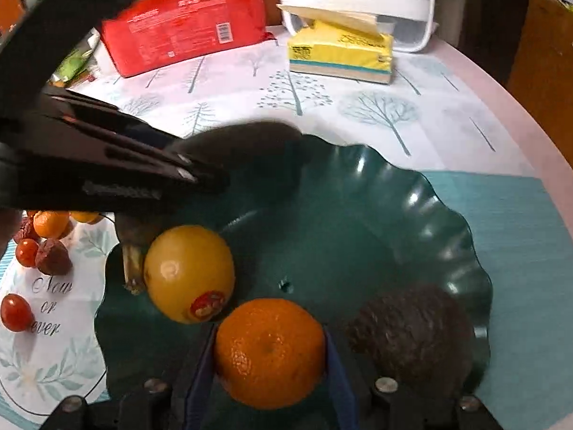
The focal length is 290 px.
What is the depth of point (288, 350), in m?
0.100
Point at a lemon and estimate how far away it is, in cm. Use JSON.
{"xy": [188, 262], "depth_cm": 14.0}
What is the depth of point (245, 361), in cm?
9.9
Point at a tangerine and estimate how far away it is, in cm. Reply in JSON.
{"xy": [269, 352], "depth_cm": 9.9}
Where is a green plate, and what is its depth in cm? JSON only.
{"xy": [322, 226], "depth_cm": 19.3}
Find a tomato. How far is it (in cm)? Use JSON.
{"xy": [27, 249], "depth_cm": 20.4}
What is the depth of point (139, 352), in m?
0.150
